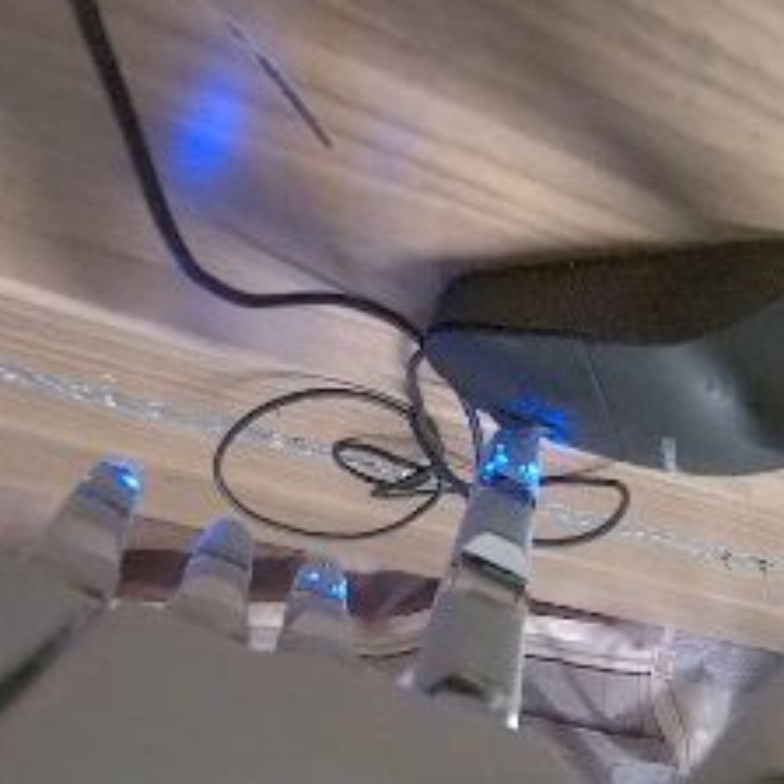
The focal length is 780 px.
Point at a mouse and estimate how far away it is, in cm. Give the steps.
Location: (701, 358)
Opposite edges: (677, 246), (701, 472)
Size in the image = √((701 − 677)² + (472 − 246)²) = 227 px
Physical size ≈ 4.5 cm
Distance from the camera = focal length × physical size / size in the image = 780 × 4.5 / 227 = 15.5 cm
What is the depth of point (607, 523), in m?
0.357
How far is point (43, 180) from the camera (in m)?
0.165
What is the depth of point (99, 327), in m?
0.237
